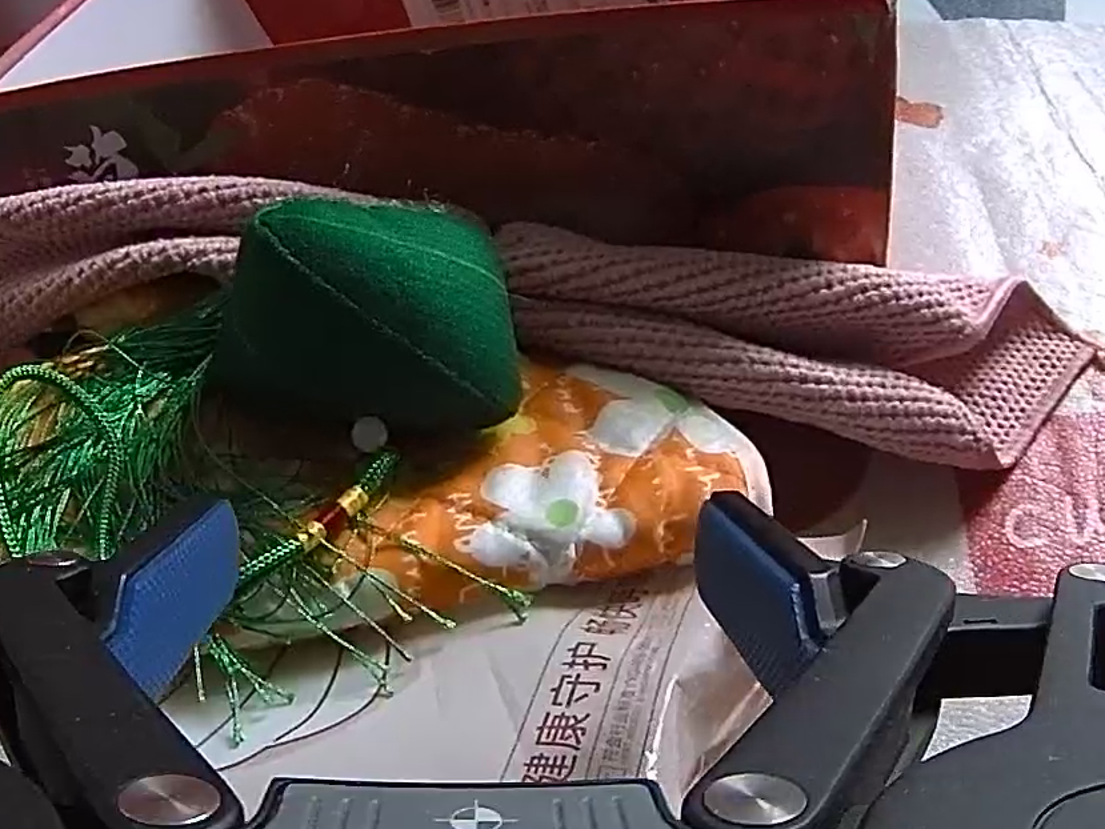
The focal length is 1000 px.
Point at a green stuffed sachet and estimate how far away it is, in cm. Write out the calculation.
Pixel: (372, 331)
Opposite edges: (225, 286), (515, 337)
Apparent size = sqrt((515 - 225)^2 + (337 - 286)^2) = 294 px
Actual size ≈ 6.6 cm
Distance from the camera = focal length * actual size / apparent size = 1000 * 6.6 / 294 = 22.4 cm
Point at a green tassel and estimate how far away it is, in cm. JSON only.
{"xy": [99, 451], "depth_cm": 22.2}
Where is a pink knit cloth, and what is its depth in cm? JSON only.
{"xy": [779, 304], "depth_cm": 26.4}
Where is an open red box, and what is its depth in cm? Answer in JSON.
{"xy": [459, 91], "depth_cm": 27.5}
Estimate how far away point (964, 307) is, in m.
0.270
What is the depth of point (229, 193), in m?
0.264
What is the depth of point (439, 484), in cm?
21.7
